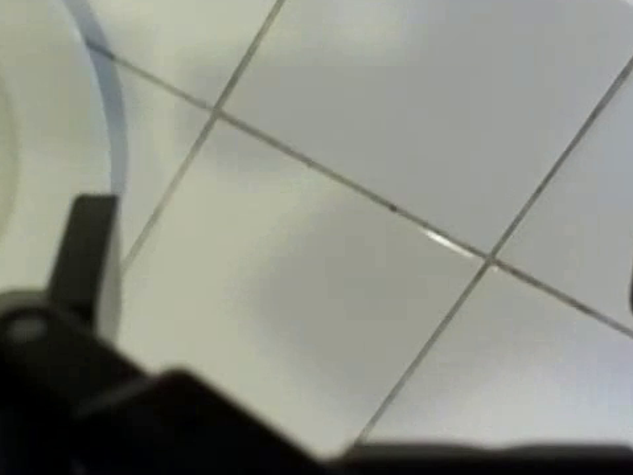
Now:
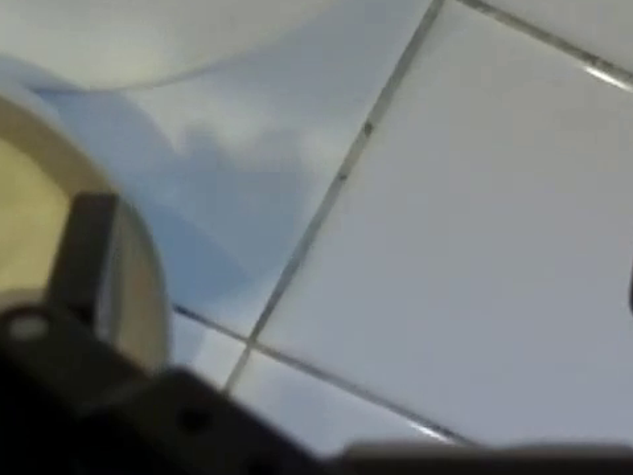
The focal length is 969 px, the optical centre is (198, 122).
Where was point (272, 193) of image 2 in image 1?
out of view
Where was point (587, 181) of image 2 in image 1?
hidden
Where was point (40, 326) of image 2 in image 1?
on the gripper
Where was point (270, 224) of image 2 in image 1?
out of view
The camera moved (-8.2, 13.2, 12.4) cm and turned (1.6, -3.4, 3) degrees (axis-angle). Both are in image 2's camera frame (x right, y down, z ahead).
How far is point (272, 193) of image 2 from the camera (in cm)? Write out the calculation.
Match in image 1: out of view, so can't triangulate
Depth ≈ 26.1 cm
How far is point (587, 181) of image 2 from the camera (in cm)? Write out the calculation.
Match in image 1: hidden, so can't triangulate
Depth ≈ 25.2 cm
